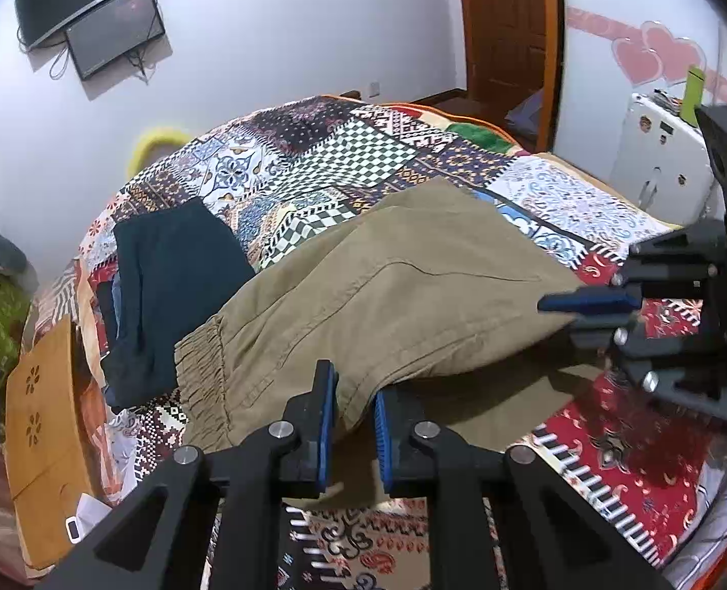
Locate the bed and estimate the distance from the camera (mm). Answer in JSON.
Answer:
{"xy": [362, 157], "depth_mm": 545}

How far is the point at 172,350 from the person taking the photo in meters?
0.326

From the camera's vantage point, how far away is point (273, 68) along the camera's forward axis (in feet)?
3.893

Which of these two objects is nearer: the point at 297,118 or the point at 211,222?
the point at 211,222

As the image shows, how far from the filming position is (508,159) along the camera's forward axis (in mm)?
425

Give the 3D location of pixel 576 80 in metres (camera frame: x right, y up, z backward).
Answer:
(0.915, 0.899, -0.849)

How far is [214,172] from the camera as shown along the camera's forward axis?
58.8 centimetres

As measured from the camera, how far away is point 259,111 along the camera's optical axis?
0.695m

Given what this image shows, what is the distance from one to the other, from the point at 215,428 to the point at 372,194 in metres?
0.392

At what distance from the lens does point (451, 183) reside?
404mm

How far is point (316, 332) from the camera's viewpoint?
6.15 inches

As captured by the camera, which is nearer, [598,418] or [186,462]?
[186,462]

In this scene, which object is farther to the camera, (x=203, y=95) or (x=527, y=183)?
(x=203, y=95)

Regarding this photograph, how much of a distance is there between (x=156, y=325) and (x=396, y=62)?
2014 mm

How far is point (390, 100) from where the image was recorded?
1754 millimetres

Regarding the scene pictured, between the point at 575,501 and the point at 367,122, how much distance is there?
26.55 inches

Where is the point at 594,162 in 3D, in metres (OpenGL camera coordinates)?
(1.068, 0.599, -1.048)

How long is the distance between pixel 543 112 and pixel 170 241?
1.511 meters

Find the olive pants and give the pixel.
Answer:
[402,289]
